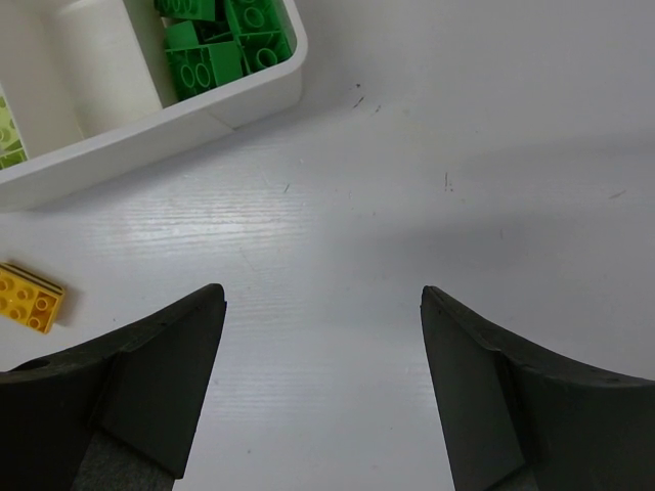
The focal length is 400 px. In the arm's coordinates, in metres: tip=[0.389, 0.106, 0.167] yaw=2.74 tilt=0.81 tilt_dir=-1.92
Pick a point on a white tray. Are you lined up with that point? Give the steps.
White tray: pixel (87, 86)
Going straight down, the gripper lands at: (343, 256)
Offset right in the picture ≈ -0.187 m
Offset up in the picture ≈ 0.125 m
Picture right, in the arm's axes = (cos(yaw), sin(yaw)) = (cos(2.74), sin(2.74)) = (-0.920, 0.391)
Picture up, in the arm's axes = (-sin(yaw), cos(yaw)) = (-0.391, -0.920)
Move = offset right * picture right + offset up * picture up = -0.187 * (-0.920, 0.391) + 0.125 * (-0.391, -0.920) = (0.123, -0.188) m
New position = tip + move = (0.389, 0.106) + (0.123, -0.188) = (0.512, -0.082) m
Length of the move = sqrt(0.123^2 + (-0.188)^2) = 0.225 m
Lined up (within 0.02 m)? 0.225 >= 0.02, so no
